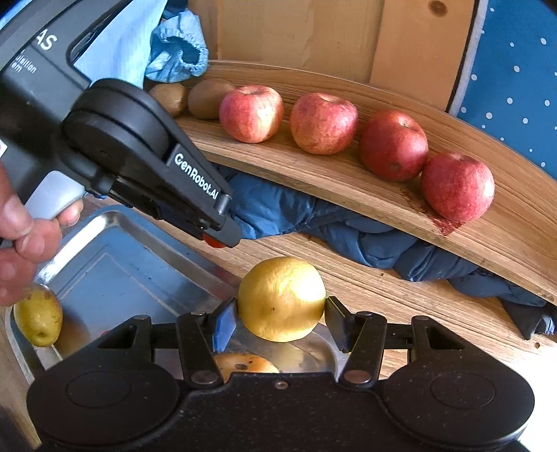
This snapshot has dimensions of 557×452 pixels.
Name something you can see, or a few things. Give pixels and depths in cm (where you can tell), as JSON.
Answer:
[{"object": "tomato", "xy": [213, 242]}, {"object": "yellow-green pear", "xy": [38, 318]}, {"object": "yellow orange", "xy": [282, 299], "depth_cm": 12.3}]

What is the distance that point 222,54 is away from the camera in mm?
278

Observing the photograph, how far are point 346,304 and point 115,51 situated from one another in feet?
1.27

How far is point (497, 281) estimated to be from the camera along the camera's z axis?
0.646 ft

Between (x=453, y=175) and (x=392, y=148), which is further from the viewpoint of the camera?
(x=392, y=148)

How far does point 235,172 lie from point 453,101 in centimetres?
24.5

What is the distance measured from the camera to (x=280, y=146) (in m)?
0.25

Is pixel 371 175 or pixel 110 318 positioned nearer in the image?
pixel 110 318

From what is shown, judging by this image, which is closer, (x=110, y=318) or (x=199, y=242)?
(x=110, y=318)

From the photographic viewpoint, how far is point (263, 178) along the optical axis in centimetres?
23.8

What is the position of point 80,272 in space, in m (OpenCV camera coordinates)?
(-0.208, 0.034, 0.205)

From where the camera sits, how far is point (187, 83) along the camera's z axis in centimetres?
27.9

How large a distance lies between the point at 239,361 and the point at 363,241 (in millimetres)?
158

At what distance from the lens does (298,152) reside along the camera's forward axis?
0.25 meters

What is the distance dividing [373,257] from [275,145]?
14.8 cm

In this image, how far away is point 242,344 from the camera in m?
0.18

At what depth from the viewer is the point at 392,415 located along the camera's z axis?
0.135ft

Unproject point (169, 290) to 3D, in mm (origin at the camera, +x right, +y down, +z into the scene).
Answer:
(-98, 44, 207)
